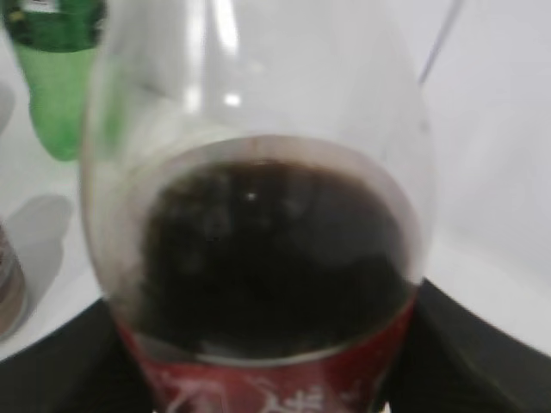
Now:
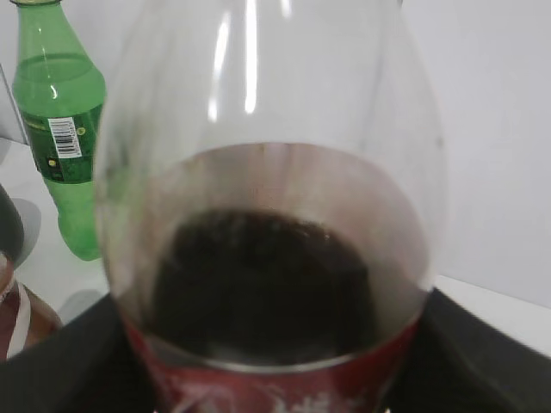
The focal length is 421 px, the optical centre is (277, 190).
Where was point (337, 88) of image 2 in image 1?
[419, 33]
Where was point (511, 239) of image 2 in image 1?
out of view
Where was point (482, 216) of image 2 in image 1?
[536, 231]
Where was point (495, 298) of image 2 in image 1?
[515, 323]
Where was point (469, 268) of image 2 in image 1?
[497, 283]
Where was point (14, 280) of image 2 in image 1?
out of view
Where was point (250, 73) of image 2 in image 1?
out of view
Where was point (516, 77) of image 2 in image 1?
out of view
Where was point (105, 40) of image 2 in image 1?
out of view
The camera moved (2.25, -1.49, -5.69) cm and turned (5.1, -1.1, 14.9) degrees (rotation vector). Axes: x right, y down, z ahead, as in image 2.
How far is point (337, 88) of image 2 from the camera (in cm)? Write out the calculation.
Match in image 1: (419, 33)
Lens distortion: small
Without the rotation = (419, 33) rotated by (-5.1, 1.1, -14.9) degrees = (384, 42)
Parallax in x = 384 − 337 = 47 px
Pixels from centre = 384 − 277 = 107 px
Depth = (focal length × move right − pixels from centre × move ahead) / parallax = (421 × 2.25 − 107 × (-5.69)) / 47 = (947.25 − (-608.83)) / 47 = 1556.08 / 47 = 33.1 cm
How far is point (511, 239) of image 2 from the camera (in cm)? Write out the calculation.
Match in image 1: out of view, so can't triangulate
Depth ≈ 34.9 cm
